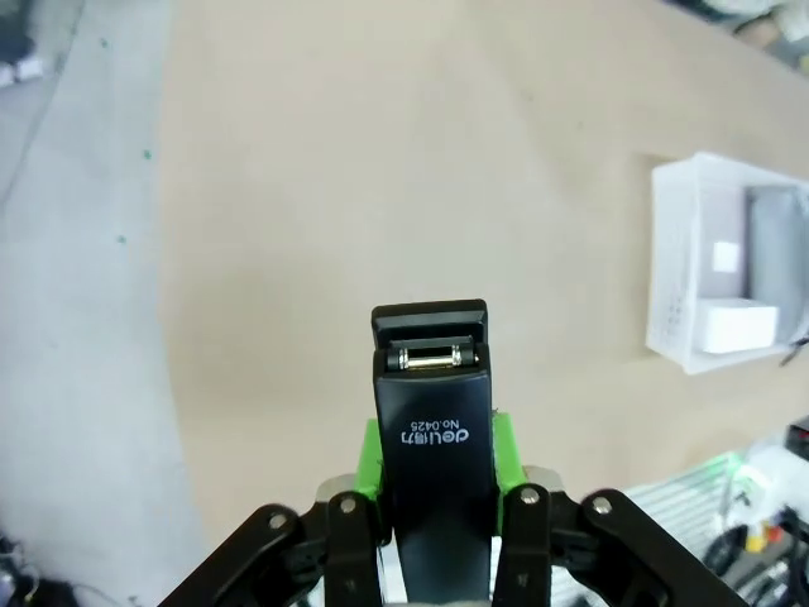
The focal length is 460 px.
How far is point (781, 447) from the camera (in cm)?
70.8
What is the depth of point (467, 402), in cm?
10.5
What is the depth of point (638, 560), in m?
0.077
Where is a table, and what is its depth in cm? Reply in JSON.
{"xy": [379, 152], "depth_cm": 36.0}
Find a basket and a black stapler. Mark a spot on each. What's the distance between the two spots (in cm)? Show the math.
Basket: pixel (670, 291), depth ≈ 40.8 cm
Black stapler: pixel (429, 380), depth ≈ 10.5 cm
Offset in the image plane ≈ 26.4 cm
Depth offset = 40.8 - 10.5 = 30.3 cm
Straight-line distance = sqrt(offset in the image plane^2 + depth offset^2) = sqrt(26.4^2 + 30.3^2) = 40.2 cm
